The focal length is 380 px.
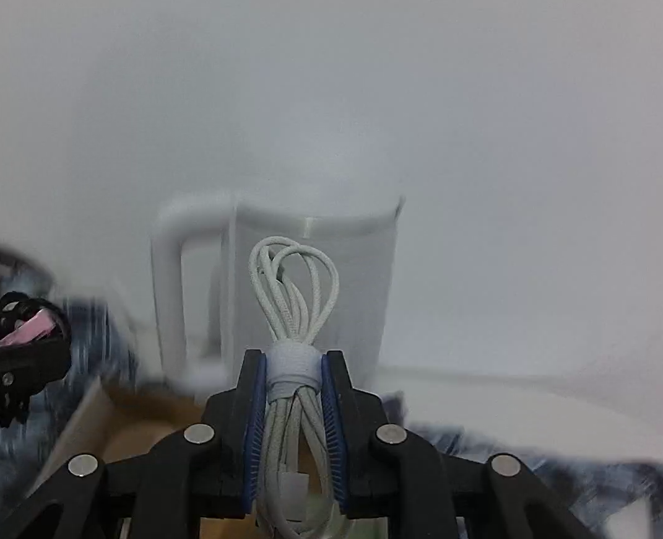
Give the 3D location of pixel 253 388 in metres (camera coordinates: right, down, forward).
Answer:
(-0.020, 0.032, 0.096)

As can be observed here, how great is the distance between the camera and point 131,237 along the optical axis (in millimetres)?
406

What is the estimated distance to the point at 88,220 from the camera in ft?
1.316

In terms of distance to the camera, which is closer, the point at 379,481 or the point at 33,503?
the point at 33,503

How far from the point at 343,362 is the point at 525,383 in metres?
0.427

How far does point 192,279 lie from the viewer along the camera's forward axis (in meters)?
0.420

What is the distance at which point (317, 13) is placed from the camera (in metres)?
0.297

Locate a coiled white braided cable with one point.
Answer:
(296, 346)

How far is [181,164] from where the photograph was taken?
14.40 inches

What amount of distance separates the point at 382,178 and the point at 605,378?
424 millimetres

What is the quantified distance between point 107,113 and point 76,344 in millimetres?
255

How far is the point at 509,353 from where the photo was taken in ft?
1.372

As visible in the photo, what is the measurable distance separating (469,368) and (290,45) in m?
0.405

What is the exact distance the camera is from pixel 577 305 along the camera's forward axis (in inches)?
15.21

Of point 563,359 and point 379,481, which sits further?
point 563,359

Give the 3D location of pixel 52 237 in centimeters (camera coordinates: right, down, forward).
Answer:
(-37.7, -4.3, 41.5)

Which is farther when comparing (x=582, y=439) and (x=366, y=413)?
(x=582, y=439)

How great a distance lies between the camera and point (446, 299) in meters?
0.399
